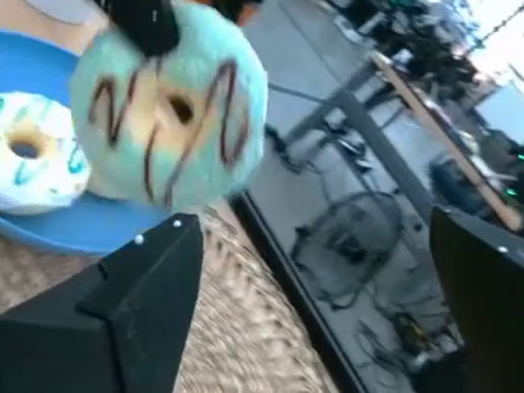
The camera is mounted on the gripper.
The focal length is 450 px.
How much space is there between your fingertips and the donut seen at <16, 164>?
21.8 centimetres
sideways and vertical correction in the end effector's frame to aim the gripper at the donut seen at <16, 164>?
15.9 centimetres to the left / 4.4 centimetres down
